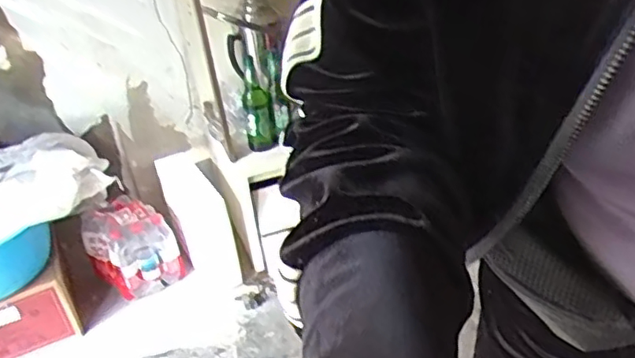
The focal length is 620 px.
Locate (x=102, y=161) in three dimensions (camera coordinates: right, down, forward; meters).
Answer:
(-0.509, -0.042, 1.482)

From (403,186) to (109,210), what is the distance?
148.7cm

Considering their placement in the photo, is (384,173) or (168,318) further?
(168,318)

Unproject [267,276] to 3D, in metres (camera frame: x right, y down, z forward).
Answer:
(-0.136, 0.265, 1.703)

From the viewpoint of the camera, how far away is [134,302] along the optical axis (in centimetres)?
169.9

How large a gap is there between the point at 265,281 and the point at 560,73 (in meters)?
1.498

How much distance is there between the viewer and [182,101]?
5.425 ft

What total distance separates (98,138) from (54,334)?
52.0 cm

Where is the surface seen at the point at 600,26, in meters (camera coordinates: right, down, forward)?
(0.107, -0.057, 0.236)

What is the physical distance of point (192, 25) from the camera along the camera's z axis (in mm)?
1445

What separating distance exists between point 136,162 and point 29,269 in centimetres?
38.2

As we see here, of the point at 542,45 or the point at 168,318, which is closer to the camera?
the point at 542,45

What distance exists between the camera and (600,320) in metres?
0.433

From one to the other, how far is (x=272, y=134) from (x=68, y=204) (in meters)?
0.506

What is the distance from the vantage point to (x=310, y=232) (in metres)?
0.265

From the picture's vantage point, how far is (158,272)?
1.696m

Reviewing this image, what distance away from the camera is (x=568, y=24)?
240 millimetres

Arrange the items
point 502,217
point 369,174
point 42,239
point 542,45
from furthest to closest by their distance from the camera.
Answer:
1. point 42,239
2. point 502,217
3. point 369,174
4. point 542,45

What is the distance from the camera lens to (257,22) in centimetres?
147.8

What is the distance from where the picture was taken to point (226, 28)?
1.402m

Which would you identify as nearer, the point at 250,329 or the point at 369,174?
the point at 369,174

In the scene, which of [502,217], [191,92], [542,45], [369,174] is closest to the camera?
[542,45]

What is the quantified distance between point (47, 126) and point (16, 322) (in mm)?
482
